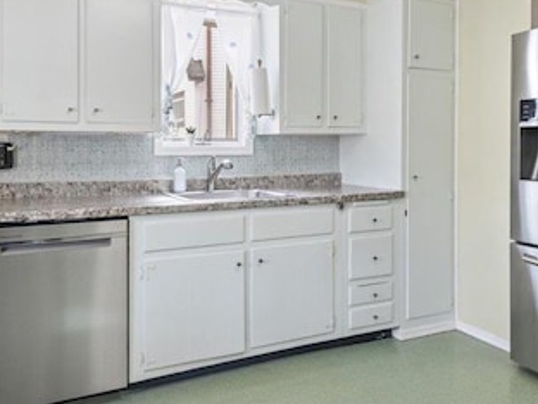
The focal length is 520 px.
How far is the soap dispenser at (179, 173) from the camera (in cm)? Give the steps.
Opposite edges: (179, 157), (179, 194)
True size ≈ 23.5 cm
Apparent size = 194 - 157 = 37 px
Distance = focal length * true size / apparent size = 520 * 23.5 / 37 = 330.3 cm
